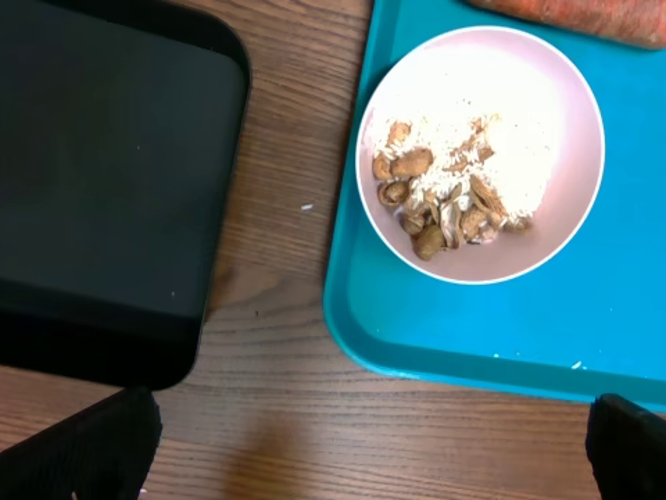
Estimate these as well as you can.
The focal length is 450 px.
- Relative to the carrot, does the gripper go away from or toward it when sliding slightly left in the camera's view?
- away from
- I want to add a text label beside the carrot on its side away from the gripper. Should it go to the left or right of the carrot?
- right
